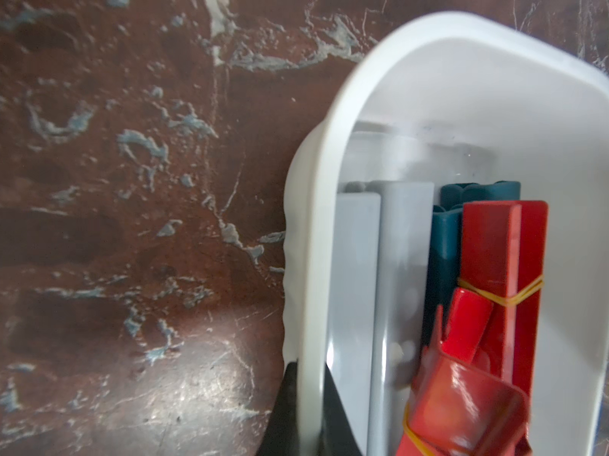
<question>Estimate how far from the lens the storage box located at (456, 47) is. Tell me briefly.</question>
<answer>In camera coordinates, the storage box located at (456, 47) has a depth of 7.3 cm.</answer>
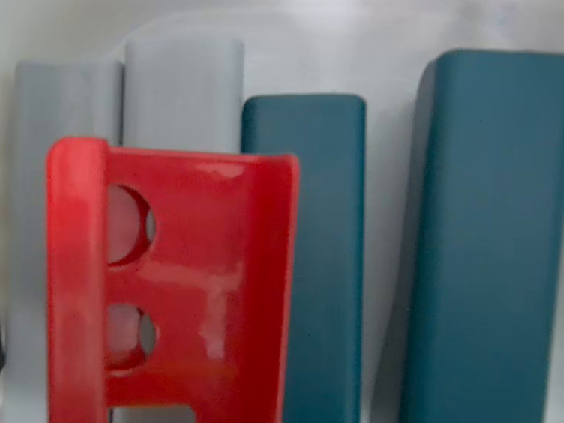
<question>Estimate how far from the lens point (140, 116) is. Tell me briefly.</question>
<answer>In camera coordinates, point (140, 116) has a depth of 11.2 cm.</answer>
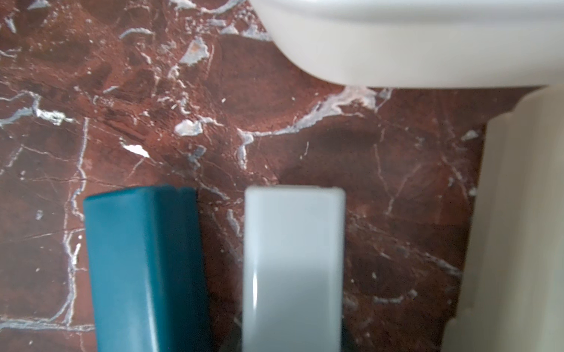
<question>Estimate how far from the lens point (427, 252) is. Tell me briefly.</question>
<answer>In camera coordinates, point (427, 252) has a depth of 9.1 cm.</answer>
